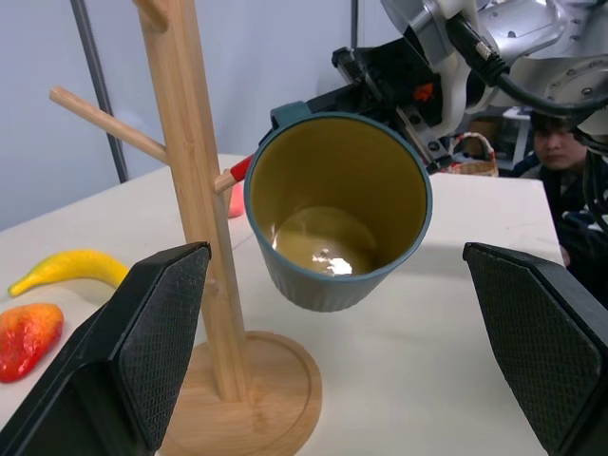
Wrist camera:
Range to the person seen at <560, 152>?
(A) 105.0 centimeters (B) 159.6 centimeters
A

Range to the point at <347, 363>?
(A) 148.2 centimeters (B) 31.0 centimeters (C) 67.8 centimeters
B

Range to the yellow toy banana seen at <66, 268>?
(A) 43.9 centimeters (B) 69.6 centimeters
A

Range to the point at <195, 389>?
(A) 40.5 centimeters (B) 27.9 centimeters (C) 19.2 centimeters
B

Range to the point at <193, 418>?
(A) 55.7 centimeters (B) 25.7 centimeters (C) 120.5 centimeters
B

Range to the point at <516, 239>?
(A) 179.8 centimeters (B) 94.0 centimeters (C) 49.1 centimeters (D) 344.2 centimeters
C

